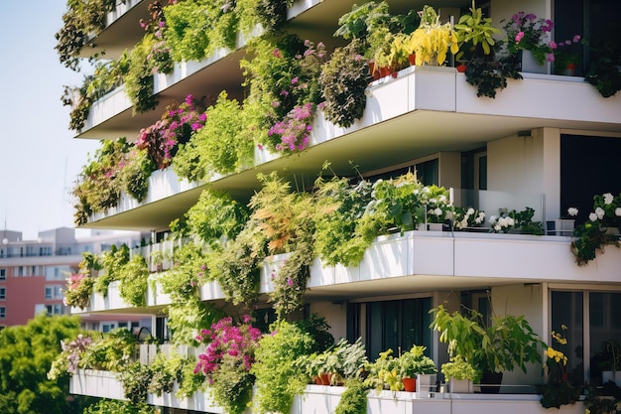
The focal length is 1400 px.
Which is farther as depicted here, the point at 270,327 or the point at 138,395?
the point at 138,395

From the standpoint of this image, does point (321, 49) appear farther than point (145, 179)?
No

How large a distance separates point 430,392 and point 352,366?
2.92m

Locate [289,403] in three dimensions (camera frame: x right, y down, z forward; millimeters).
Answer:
(-454, 4177, 29719)

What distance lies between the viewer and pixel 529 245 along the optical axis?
2533 cm

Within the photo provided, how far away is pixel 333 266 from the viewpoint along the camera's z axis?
2816 cm

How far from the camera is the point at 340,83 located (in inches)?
1081

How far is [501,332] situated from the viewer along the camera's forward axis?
25156 millimetres

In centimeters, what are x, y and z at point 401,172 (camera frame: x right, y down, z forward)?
(204, -78, 3138)

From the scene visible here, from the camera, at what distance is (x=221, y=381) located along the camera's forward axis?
3253 centimetres

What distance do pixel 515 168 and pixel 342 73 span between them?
3.82 metres

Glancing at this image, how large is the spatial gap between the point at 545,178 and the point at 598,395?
412cm

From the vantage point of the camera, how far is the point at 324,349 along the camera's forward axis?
29.9 meters

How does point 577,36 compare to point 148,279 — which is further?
point 148,279

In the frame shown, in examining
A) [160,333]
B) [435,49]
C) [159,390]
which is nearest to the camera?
[435,49]

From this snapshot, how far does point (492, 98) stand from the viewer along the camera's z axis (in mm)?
25531

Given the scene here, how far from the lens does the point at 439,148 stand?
28.8m

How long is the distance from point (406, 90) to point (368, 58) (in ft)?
5.88

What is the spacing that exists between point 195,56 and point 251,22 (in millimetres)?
4526

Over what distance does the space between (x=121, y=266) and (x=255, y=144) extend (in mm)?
13008

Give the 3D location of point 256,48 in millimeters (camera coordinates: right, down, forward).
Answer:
(-1231, -3615, 31828)

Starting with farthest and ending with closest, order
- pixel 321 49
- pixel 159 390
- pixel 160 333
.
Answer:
1. pixel 160 333
2. pixel 159 390
3. pixel 321 49

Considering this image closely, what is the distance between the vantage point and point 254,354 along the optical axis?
31.7 m
